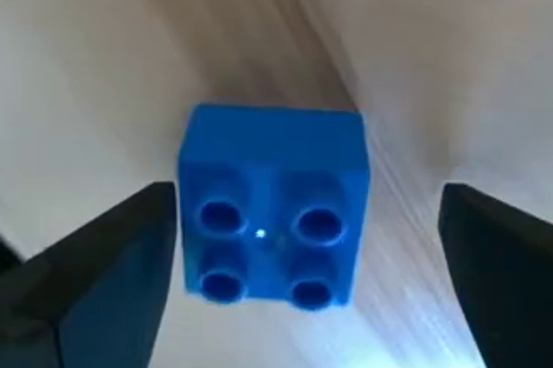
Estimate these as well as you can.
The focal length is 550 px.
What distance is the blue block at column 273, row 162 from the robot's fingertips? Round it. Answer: It measures 2 cm.
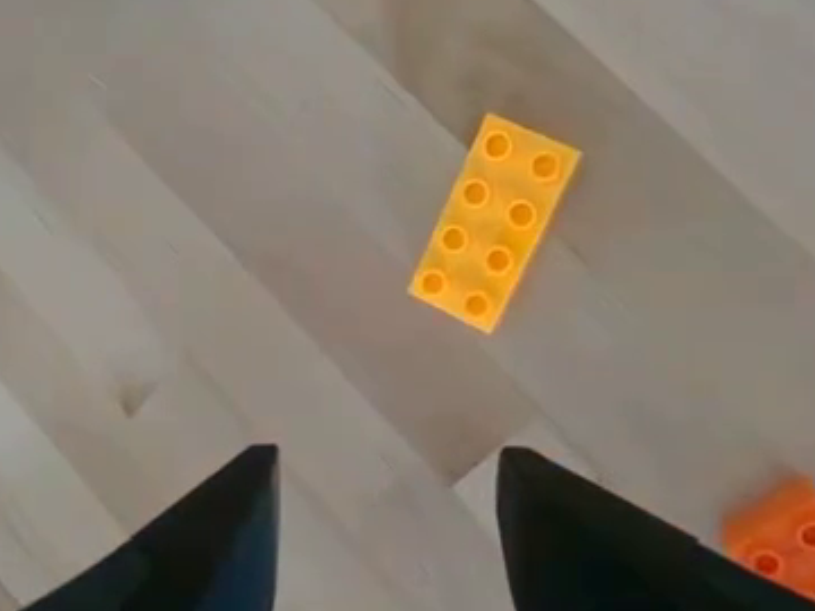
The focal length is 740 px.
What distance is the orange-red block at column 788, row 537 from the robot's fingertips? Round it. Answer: It measures 19 cm.
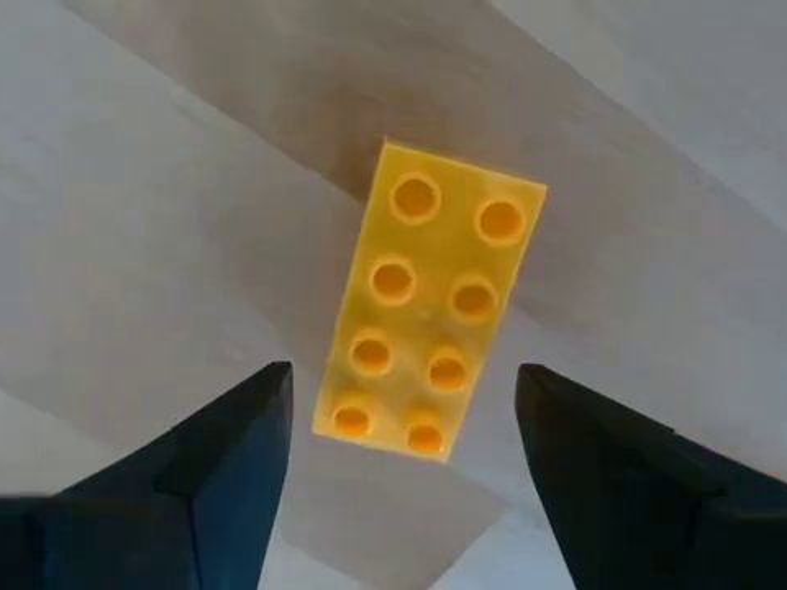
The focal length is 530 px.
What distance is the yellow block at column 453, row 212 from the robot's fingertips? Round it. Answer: It measures 4 cm.
